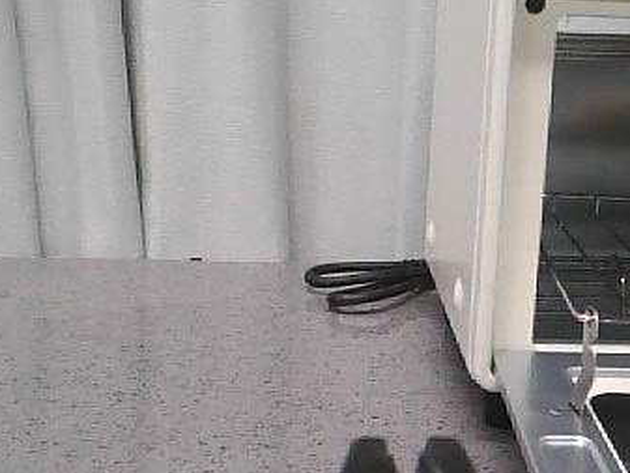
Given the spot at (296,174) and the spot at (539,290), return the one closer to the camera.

spot at (539,290)

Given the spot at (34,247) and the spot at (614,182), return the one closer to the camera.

spot at (614,182)

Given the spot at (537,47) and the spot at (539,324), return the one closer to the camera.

spot at (537,47)

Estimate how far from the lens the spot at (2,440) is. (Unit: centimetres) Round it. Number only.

41

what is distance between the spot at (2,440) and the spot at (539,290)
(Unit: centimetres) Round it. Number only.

24

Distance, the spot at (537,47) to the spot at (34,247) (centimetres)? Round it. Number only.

45

